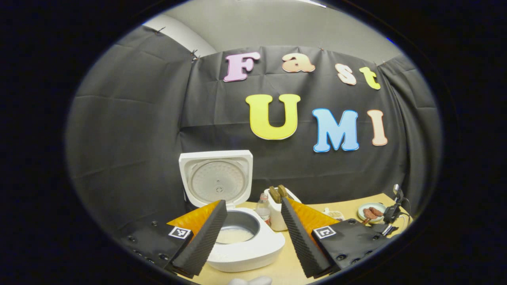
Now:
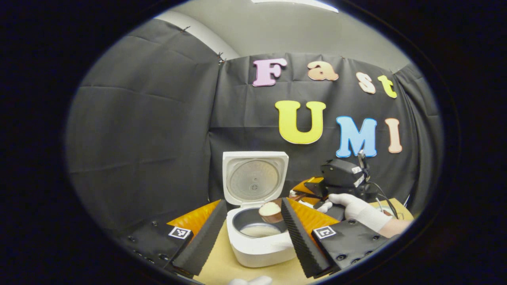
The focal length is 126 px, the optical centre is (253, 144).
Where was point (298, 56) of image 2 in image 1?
[273, 49]
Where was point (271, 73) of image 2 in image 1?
[243, 68]
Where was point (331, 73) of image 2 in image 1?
[307, 65]
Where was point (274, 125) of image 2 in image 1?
[245, 121]
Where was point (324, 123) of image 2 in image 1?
[299, 116]
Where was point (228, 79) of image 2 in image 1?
[200, 76]
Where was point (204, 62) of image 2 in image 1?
[175, 61]
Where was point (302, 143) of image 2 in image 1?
[276, 139]
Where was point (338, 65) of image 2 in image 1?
[316, 57]
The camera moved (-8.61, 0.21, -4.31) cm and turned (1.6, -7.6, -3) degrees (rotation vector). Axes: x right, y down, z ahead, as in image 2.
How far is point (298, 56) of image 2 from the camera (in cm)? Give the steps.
Same point in image 1: (273, 49)
Lens distortion: too large to triangulate
Depth: about 85.4 cm
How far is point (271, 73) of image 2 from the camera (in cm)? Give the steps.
Same point in image 1: (243, 68)
Lens distortion: too large to triangulate
Depth: about 93.4 cm
